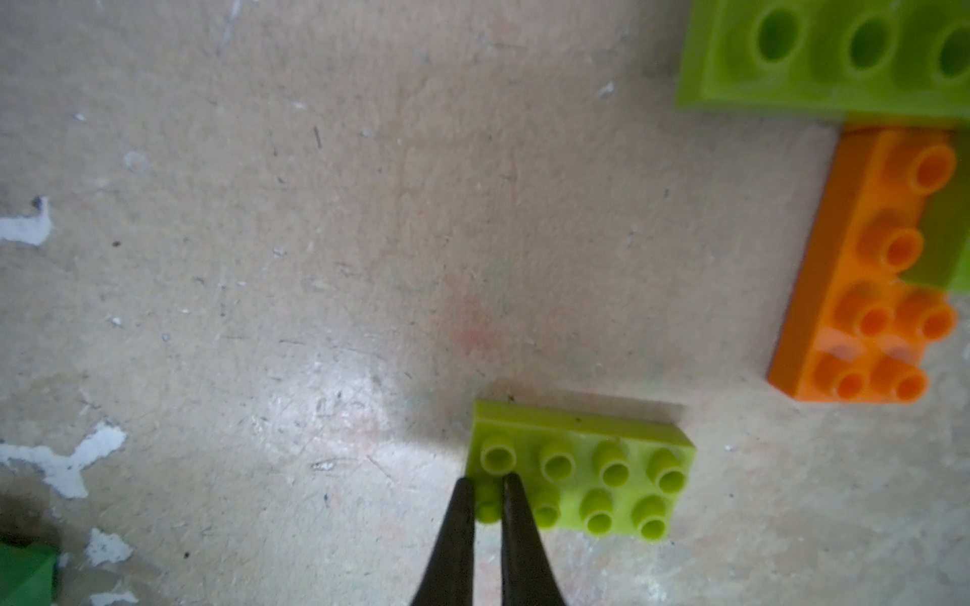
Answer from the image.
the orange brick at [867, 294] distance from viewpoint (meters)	0.083
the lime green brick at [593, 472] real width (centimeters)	3.2
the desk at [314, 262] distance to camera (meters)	0.086
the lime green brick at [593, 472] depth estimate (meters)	0.095
